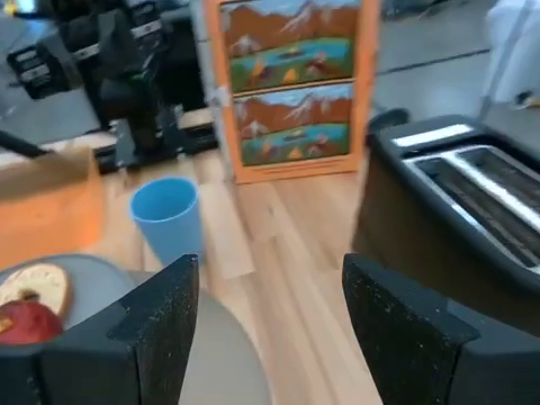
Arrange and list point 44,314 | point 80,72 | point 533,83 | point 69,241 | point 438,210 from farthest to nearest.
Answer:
point 533,83 > point 69,241 > point 80,72 > point 44,314 > point 438,210

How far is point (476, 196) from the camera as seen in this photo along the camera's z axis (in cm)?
29.6

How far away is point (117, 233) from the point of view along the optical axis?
51.0 centimetres

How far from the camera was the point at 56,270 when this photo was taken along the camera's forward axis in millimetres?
425

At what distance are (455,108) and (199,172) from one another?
2.348 metres

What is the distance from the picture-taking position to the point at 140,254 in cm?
47.6

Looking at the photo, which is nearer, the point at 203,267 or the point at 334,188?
the point at 203,267

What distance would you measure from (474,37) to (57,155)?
3.864 m

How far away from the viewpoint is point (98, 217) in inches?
20.32

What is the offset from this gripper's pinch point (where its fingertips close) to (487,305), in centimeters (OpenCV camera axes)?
(14.2, 4.9, 14.2)

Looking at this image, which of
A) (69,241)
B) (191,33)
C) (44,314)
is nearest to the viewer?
(44,314)

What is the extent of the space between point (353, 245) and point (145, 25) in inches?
14.13

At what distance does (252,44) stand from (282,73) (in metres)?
0.055

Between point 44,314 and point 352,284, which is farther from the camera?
point 44,314

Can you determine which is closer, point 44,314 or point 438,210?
point 438,210

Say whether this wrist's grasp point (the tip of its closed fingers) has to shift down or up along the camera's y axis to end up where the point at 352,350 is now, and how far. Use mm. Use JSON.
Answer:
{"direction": "down", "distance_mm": 124}

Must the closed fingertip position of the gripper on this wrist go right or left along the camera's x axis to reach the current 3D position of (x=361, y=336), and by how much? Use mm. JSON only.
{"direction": "right", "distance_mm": 22}

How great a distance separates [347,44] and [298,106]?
97 millimetres

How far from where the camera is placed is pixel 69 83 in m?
0.399

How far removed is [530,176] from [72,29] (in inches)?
18.54

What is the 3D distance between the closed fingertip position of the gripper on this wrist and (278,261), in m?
0.347

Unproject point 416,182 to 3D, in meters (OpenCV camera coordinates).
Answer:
(0.118, -0.016, 0.306)

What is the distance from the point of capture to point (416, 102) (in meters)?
2.575

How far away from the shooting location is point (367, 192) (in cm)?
38.3

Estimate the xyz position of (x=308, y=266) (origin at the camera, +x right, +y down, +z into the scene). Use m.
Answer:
(0.045, 0.076, 0.443)

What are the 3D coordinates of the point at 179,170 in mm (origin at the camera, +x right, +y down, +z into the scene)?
(-159, -56, 625)

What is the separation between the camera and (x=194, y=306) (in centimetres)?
9.5
